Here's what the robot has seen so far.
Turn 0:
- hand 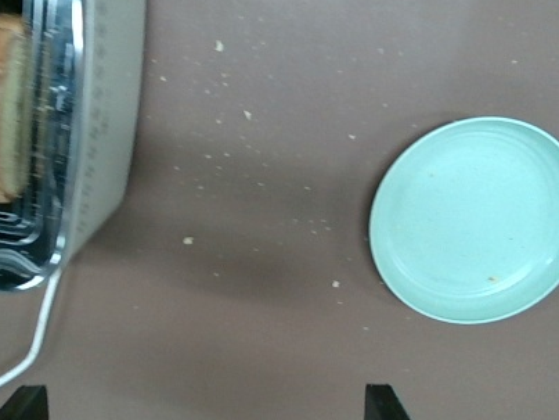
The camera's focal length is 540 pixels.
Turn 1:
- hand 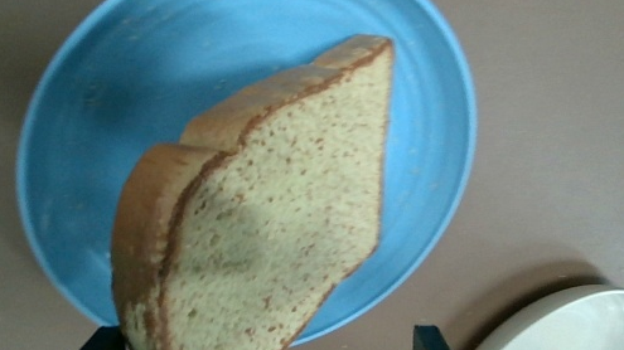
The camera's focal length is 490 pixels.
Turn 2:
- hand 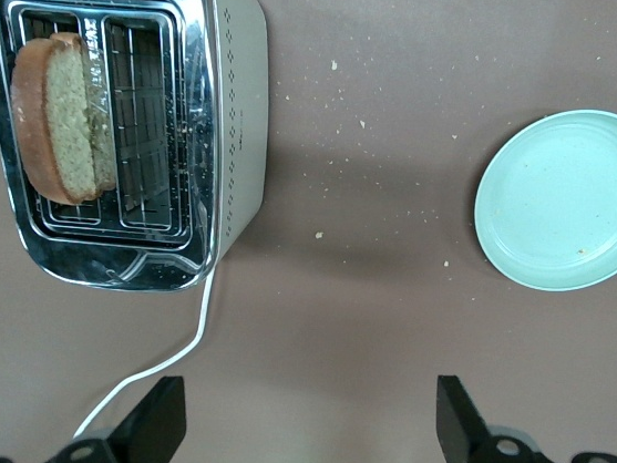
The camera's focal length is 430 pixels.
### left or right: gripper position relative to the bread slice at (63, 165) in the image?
right

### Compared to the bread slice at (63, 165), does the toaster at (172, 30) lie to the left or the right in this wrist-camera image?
right

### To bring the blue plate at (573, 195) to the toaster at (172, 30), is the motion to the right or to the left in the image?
left

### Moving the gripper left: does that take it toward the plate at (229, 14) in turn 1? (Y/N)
Y.

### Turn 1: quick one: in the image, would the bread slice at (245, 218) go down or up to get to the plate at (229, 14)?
up

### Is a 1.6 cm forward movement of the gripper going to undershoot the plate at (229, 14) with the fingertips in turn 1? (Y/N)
Y.

